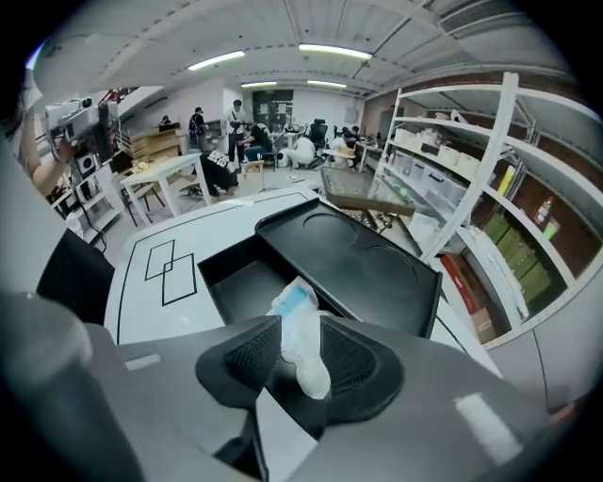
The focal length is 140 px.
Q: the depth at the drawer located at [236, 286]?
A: 19.4 centimeters
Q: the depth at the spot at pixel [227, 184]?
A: 182.7 centimeters
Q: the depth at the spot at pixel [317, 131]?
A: 366.2 centimeters
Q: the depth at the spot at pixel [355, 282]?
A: 15.0 centimeters
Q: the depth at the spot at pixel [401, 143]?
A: 166.2 centimeters
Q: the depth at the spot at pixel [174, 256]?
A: 23.5 centimeters
